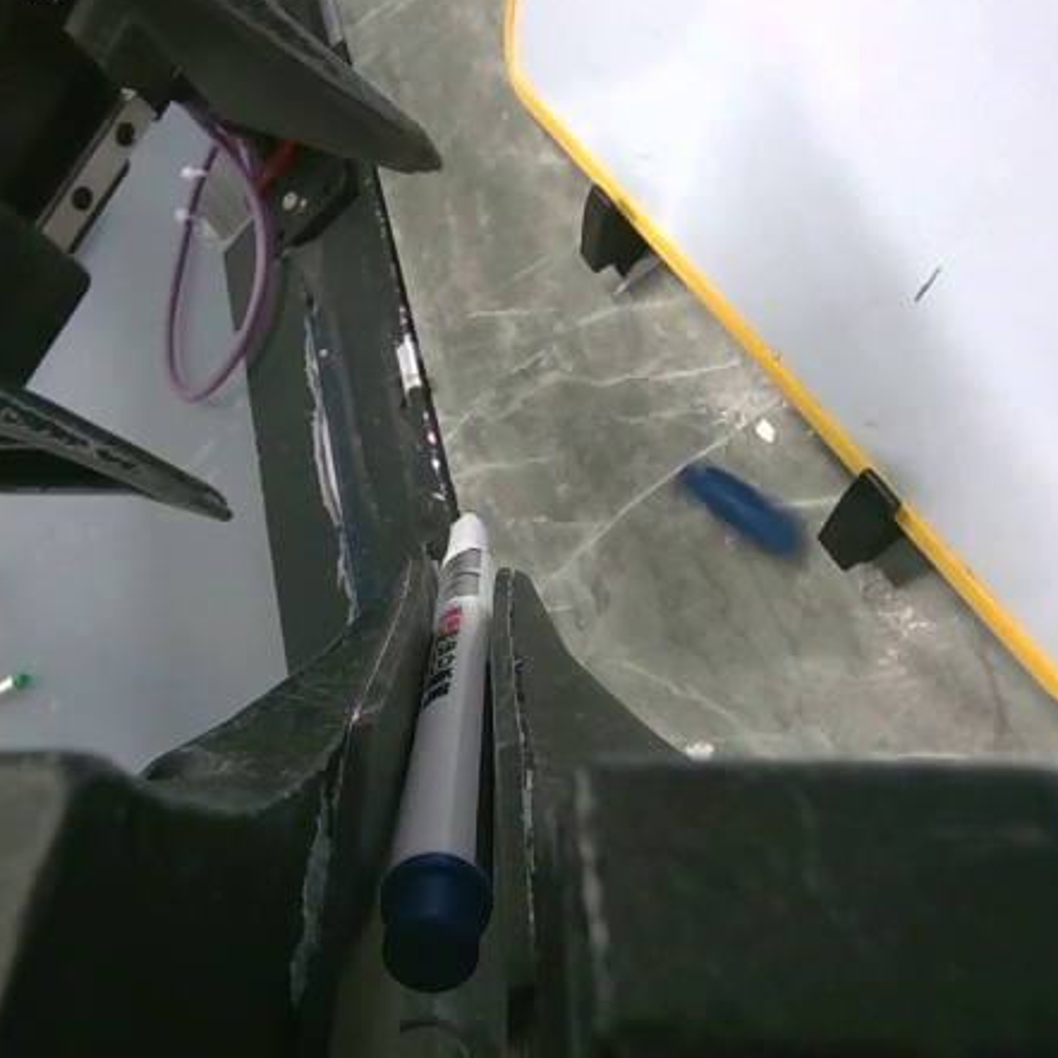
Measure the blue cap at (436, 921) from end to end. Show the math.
Real size ≈ 1.2 cm
Opposite edges: (436, 853), (436, 992)
Apparent size = 992 - 853 = 139 px
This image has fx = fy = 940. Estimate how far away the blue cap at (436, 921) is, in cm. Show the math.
Distance from the camera = focal length × real size / apparent size = 940 × 1.2 / 139 = 8.1 cm
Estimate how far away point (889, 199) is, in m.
0.23
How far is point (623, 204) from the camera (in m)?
0.34
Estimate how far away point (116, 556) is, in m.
0.58
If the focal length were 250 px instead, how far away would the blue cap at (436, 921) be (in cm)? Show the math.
Distance from the camera = focal length × real size / apparent size = 250 × 1.2 / 139 = 2.2 cm
